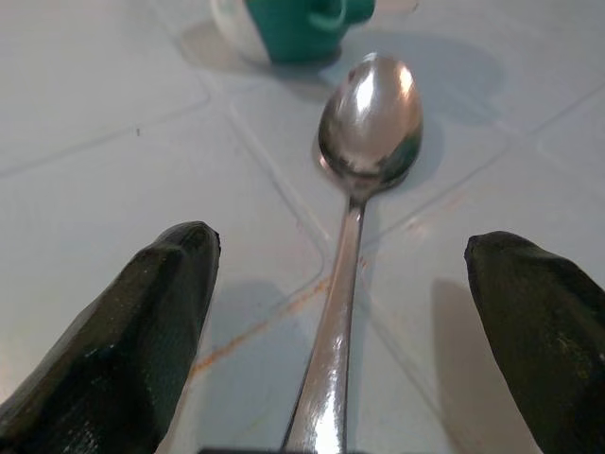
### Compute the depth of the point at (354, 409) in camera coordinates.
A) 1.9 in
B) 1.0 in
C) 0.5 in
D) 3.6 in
D) 3.6 in

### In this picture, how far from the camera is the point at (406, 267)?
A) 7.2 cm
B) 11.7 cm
B) 11.7 cm

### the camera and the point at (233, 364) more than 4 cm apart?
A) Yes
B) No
A) Yes

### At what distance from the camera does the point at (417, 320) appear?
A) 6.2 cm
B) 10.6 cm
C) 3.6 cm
B) 10.6 cm

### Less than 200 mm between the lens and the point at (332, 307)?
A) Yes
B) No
A) Yes

